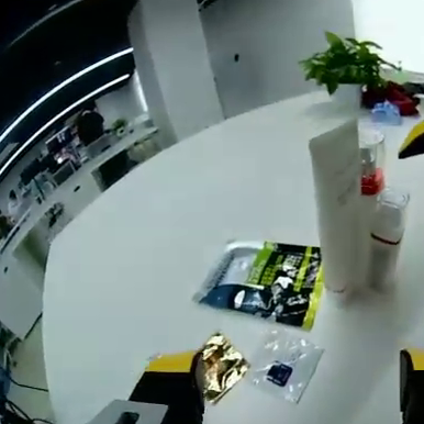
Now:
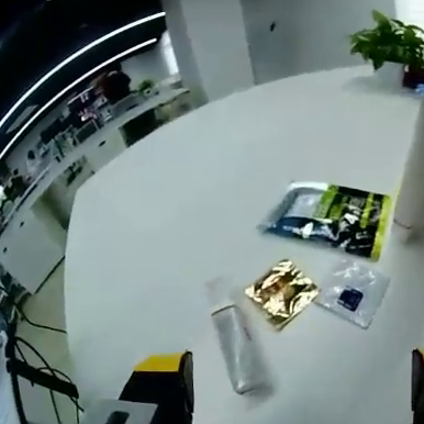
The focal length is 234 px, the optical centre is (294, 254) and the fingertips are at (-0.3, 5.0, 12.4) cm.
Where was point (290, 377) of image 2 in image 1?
out of view
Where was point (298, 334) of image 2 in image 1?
[230, 409]
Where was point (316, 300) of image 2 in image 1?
[246, 376]
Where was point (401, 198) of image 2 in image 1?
[325, 260]
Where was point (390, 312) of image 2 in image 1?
[324, 384]
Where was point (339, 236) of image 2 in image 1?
[271, 304]
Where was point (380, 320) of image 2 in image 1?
[313, 394]
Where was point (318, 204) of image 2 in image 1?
[251, 268]
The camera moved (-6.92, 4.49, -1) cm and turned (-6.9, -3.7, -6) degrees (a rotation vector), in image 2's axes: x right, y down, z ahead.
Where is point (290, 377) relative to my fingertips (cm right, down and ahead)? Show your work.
In image 1: out of view, so can't triangulate
Depth by eye ≈ 19.5 cm
Right of the camera ≈ -0.4 cm
Down from the camera ≈ 11.4 cm
From the fingertips = (right, down, depth) − fingertips = (-0.4, 11.4, 19.5) − (-0.3, 5.0, 12.4) = (-0.1, 6.4, 7.1) cm
If I closed now, would that point be between the fingertips? no
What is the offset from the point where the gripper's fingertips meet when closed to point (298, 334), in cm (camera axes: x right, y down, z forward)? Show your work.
In image 1: (230, 409)
Lens distortion: too large to triangulate
Depth by eye ≈ 22.0 cm
Right of the camera ≈ 0.3 cm
Down from the camera ≈ 7.8 cm
From the fingertips = (right, down, depth) − fingertips = (0.3, 7.8, 22.0) − (-0.3, 5.0, 12.4) = (0.6, 2.8, 9.6) cm
If I closed now, would that point be between the fingertips? no
